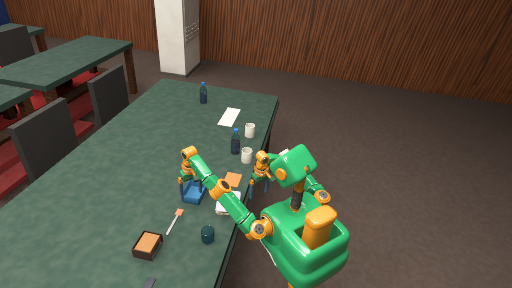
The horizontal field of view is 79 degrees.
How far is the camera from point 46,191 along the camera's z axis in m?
1.805

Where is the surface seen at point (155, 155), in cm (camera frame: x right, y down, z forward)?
(-69.9, 8.0, 216.9)

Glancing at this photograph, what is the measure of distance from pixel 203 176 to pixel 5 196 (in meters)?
2.515

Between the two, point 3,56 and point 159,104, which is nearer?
point 159,104

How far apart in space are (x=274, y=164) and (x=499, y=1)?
544.2 centimetres

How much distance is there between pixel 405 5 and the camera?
16.158 feet

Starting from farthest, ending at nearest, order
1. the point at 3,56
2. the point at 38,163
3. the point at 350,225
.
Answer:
the point at 3,56, the point at 350,225, the point at 38,163

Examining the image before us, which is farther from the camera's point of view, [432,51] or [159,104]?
[432,51]

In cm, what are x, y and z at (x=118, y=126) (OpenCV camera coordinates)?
(-107.6, -13.7, 244.0)

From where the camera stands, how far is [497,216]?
3.036 meters

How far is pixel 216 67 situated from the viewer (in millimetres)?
5773

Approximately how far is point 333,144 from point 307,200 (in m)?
2.653

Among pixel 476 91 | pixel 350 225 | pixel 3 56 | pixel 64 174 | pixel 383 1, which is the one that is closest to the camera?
pixel 64 174

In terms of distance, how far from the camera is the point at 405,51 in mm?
5284

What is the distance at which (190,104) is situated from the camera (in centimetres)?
284.1

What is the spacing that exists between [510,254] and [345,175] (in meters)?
1.524

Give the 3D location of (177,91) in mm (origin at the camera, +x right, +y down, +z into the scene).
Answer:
(-767, -513, 3045)

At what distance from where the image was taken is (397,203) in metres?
3.078

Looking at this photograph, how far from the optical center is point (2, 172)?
112.12 inches

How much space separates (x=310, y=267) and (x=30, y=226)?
4.674 ft

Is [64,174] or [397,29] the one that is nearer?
[64,174]

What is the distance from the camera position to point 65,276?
1.386 m

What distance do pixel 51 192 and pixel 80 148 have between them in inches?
17.51
